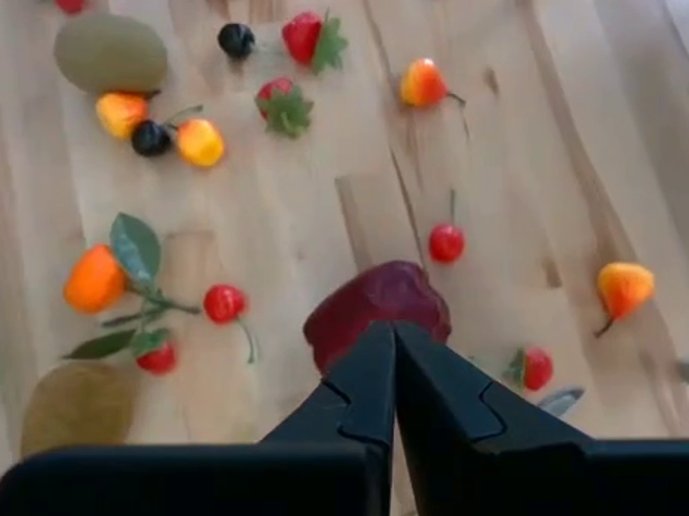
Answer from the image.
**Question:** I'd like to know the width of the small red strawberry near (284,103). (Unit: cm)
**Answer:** 3.8 cm

